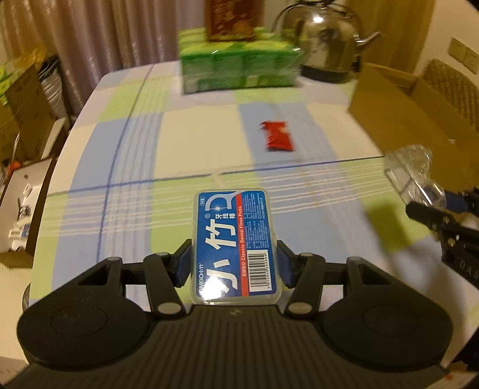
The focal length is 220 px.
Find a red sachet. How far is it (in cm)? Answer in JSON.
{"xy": [278, 135], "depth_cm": 34.6}
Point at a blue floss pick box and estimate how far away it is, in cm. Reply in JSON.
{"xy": [235, 244], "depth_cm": 13.4}
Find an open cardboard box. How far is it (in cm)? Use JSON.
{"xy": [413, 105], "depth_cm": 25.4}
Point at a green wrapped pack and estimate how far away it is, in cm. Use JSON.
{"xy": [239, 64], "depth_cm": 41.2}
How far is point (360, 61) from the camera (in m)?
0.523
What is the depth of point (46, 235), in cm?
23.5
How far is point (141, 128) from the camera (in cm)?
37.1
